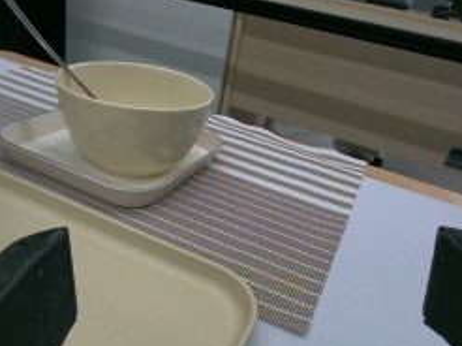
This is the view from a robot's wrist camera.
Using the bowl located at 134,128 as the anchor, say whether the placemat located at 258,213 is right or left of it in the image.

right

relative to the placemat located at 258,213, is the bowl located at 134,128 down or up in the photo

up

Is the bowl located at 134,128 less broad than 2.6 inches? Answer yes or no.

no

